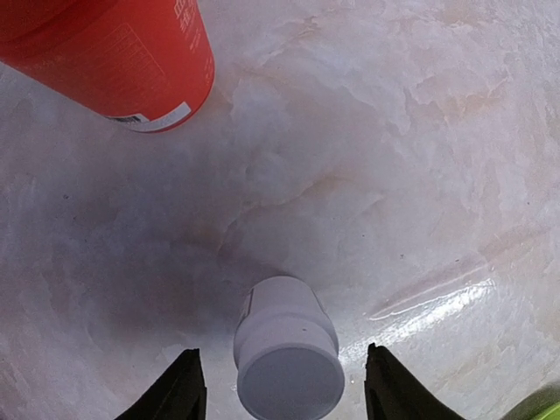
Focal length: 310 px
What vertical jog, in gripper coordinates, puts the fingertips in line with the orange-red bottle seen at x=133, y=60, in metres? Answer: up 0.092
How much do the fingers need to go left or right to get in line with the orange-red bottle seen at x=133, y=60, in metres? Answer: left 0.037
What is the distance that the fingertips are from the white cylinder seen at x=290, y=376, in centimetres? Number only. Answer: 2.6
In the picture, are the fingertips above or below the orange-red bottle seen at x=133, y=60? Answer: below
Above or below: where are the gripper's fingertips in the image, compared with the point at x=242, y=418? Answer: above
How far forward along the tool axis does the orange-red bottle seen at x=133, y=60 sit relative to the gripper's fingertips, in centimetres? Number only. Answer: 1.0
